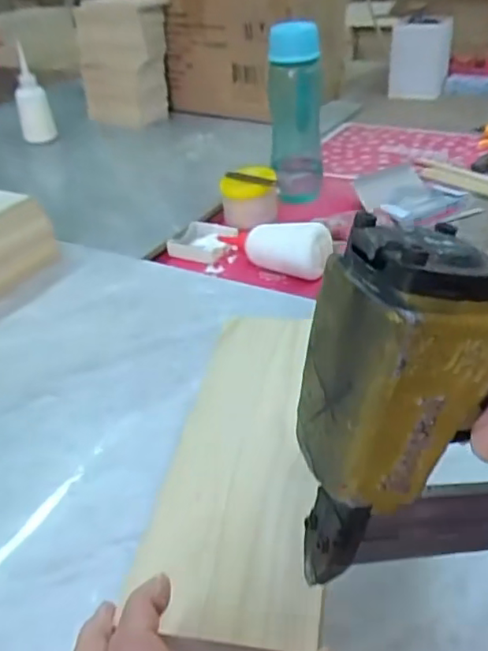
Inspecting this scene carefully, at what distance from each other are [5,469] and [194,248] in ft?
1.34

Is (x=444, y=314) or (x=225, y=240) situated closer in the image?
(x=444, y=314)

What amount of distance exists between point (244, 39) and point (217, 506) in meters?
1.06

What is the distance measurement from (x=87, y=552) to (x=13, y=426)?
0.15 metres

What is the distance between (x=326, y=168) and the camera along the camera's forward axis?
1023mm

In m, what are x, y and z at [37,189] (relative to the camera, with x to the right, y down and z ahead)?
(-0.341, -0.222, 0.994)

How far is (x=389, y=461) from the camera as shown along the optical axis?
21.7 centimetres

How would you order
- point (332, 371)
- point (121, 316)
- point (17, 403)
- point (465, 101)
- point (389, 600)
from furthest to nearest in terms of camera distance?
point (465, 101), point (121, 316), point (17, 403), point (389, 600), point (332, 371)

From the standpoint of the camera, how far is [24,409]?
1.668 ft

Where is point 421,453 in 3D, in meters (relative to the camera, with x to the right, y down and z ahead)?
(0.067, 0.048, 0.218)

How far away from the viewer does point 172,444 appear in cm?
46.2

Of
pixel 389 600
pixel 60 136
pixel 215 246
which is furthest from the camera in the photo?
pixel 60 136

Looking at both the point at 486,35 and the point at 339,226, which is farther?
the point at 486,35

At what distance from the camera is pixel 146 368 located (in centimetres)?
55.4

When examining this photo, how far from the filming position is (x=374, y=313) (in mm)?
196

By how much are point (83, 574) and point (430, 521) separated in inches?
8.94

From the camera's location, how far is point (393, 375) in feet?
0.65

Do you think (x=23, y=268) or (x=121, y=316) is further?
(x=23, y=268)

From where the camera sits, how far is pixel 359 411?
20.7 cm

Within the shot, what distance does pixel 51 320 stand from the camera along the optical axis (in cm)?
64.2

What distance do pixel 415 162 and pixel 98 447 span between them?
2.518ft

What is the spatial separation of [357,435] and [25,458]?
33.9 cm

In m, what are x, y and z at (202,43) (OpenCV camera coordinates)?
(-0.082, -0.556, 1.208)
